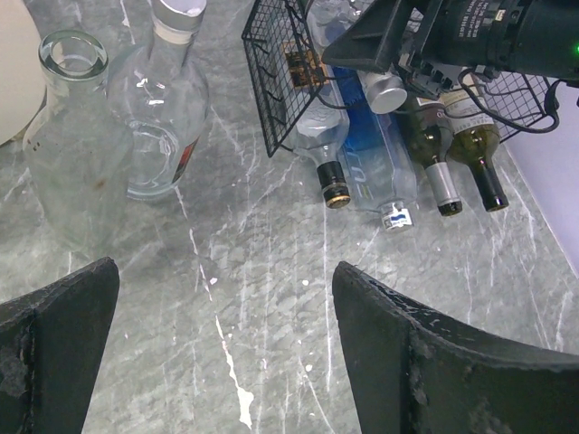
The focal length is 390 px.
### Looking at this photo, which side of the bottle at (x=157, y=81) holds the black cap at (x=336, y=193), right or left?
right

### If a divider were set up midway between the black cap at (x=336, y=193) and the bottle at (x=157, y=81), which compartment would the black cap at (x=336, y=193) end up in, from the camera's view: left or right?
right

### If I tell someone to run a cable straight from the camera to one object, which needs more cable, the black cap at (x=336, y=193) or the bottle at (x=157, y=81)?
the black cap

